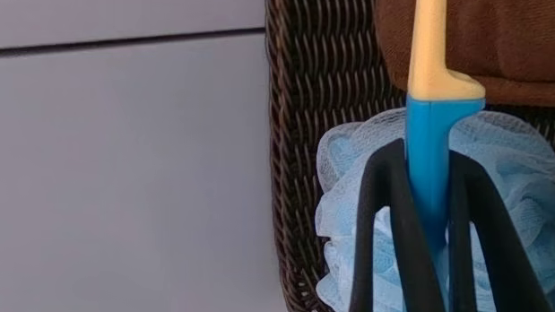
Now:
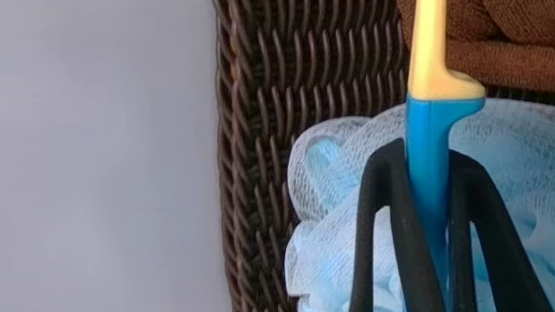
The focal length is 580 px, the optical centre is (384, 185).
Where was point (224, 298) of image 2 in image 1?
[272, 258]
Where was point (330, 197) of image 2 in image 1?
[343, 171]
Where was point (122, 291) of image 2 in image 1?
[208, 248]
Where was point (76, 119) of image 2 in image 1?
[185, 131]
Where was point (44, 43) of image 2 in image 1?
[170, 85]
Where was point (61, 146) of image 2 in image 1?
[176, 148]
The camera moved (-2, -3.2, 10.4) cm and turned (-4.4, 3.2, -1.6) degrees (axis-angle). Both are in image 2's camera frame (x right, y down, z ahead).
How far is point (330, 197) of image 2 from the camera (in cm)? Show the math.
In image 1: (343, 171)
Lens distortion: small
Corrected for the turn = (343, 171) rotated by (4.4, -3.2, 1.6) degrees = (311, 124)
Disparity in y = 124 - 197 = -73 px
Pixels from centre = 124 - 185 = -61 px
Depth = (focal length × move down - pixels from centre × move ahead) / disparity = (580 × (-3.2) - (-61) × 10.4) / (-73) = (-1856 - (-634.4)) / (-73) = -1221.6 / (-73) = 16.7 cm
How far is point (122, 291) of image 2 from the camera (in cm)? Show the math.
In image 1: (208, 248)
Lens distortion: small
Corrected for the turn = (208, 248) rotated by (4.4, -3.2, 1.6) degrees = (172, 199)
Disparity in y = 199 - 291 = -92 px
Pixels from centre = 199 - 185 = 14 px
Depth = (focal length × move down - pixels from centre × move ahead) / disparity = (580 × (-3.2) - 14 × 10.4) / (-92) = (-1856 - 145.6) / (-92) = -2001.6 / (-92) = 21.8 cm
